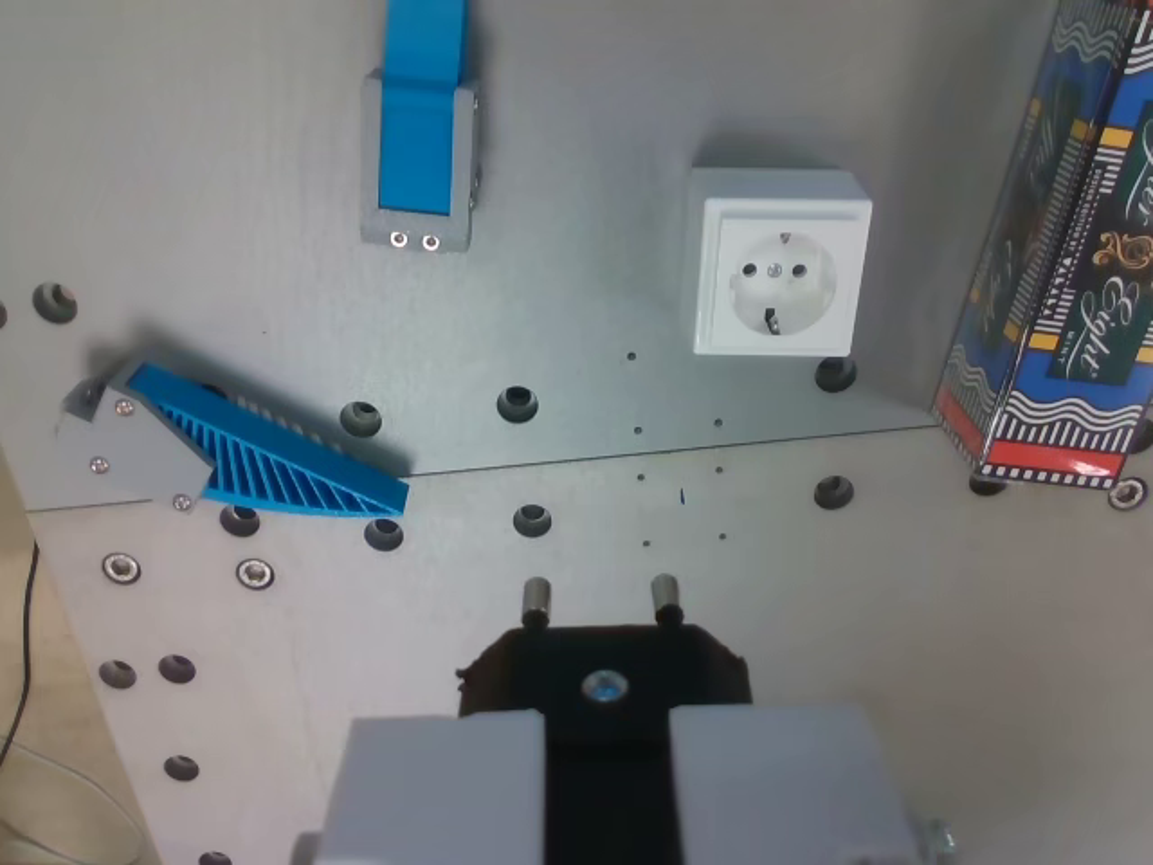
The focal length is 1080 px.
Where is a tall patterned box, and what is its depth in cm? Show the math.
Position in the image: (1067, 271)
Opposite edges: (1043, 60), (1043, 482)
Apparent span = 482 - 60 = 422 px
Actual span ≈ 16.2 cm
Depth = focal length · actual span / apparent span = 1080 · 16.2 / 422 = 41.5 cm
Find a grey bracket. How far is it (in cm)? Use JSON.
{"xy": [415, 227], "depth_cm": 40.6}
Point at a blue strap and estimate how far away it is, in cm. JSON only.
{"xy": [422, 154], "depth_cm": 39.3}
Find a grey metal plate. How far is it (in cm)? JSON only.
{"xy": [595, 217], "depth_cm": 44.5}
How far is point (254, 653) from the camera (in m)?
0.542
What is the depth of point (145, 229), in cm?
44.6
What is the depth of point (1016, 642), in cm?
55.0
